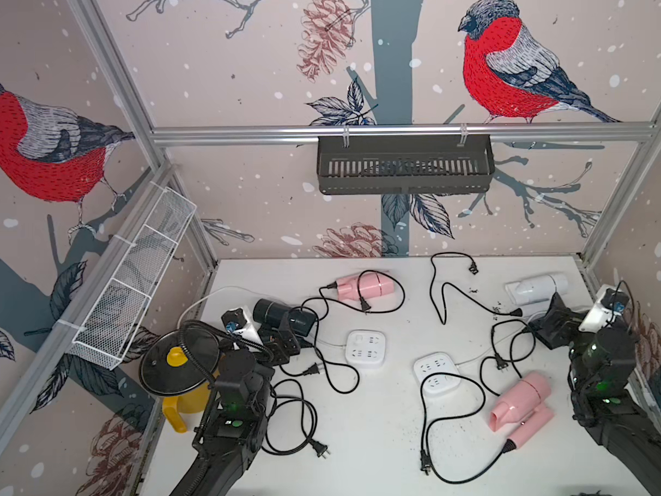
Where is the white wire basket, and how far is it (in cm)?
(104, 336), 73.2 cm
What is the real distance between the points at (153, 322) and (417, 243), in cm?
76.1
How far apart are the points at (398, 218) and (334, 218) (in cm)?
18.9
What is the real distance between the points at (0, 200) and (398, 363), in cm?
79.9
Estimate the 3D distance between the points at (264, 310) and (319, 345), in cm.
17.0
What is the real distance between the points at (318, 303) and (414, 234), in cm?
36.5
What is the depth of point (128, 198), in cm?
90.1
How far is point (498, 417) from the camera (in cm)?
84.7
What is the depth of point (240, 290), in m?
1.158
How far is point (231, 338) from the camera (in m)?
0.659
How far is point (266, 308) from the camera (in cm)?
102.8
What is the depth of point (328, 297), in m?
1.112
